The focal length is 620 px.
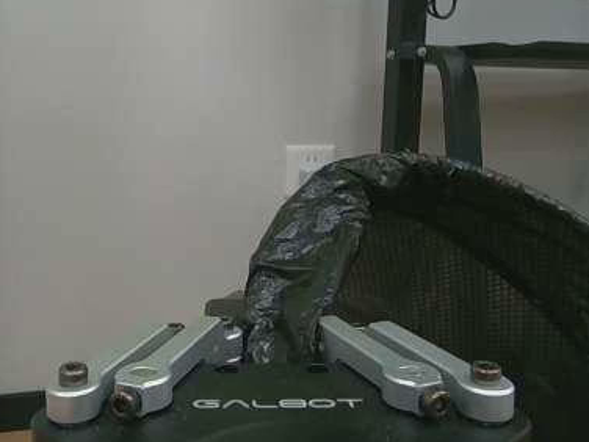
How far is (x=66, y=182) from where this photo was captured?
878mm

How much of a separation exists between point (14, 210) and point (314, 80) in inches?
19.67

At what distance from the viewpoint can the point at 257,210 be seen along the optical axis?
3.259ft

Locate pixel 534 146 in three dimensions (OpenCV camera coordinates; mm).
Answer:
(429, -136, 1149)

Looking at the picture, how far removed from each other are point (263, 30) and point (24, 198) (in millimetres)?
440

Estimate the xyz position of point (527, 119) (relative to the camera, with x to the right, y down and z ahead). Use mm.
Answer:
(410, -182, 1130)

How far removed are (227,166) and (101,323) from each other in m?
0.314

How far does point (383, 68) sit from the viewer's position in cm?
101.3

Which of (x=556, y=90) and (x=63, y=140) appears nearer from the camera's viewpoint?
(x=63, y=140)

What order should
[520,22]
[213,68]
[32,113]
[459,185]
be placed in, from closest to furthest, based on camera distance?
[459,185] → [32,113] → [213,68] → [520,22]

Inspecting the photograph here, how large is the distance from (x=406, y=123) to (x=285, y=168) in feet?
0.690

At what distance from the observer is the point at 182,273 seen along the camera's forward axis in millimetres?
973

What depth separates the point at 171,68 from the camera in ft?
2.930

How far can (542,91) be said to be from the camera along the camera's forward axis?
1129mm

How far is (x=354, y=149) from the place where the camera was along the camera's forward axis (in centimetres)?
101.2

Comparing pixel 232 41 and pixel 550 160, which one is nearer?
pixel 232 41

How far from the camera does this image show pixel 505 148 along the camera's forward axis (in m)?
1.127
